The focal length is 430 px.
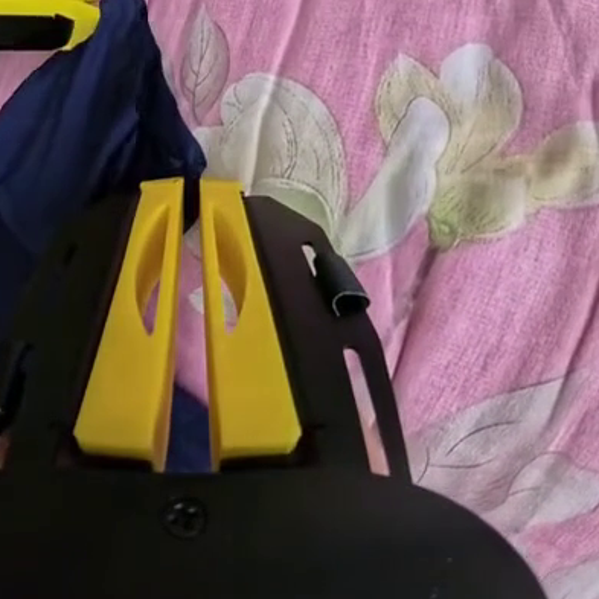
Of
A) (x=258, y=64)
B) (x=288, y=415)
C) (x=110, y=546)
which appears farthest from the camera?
(x=258, y=64)

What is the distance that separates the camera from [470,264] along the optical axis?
142 mm

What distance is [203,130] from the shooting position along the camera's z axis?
0.576 ft

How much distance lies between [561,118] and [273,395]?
0.403 feet

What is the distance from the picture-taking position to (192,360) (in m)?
0.195

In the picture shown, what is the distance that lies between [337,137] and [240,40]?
65 millimetres

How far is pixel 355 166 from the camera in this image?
0.151 m

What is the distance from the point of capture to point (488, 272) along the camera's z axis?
0.458ft

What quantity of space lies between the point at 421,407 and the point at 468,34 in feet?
0.426

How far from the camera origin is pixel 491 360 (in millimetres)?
145

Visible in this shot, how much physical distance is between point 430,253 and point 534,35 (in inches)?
3.20

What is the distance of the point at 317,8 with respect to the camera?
146mm

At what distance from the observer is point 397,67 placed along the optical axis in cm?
14.0

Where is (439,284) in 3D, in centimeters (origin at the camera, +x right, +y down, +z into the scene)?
(4.8, -0.4, 14.7)

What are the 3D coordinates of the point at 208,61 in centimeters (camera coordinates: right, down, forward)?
(-3.8, -10.6, 16.9)

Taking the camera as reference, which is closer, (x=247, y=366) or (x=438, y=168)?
(x=247, y=366)

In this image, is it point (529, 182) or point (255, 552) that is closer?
point (255, 552)

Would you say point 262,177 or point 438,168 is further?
point 262,177

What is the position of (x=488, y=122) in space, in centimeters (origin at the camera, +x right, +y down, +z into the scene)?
(6.6, -5.3, 13.1)

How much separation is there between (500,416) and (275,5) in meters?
0.181

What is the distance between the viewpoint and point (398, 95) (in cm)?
14.1

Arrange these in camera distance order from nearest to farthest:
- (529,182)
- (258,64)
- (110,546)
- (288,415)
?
(110,546) < (288,415) < (529,182) < (258,64)

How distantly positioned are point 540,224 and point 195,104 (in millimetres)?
148
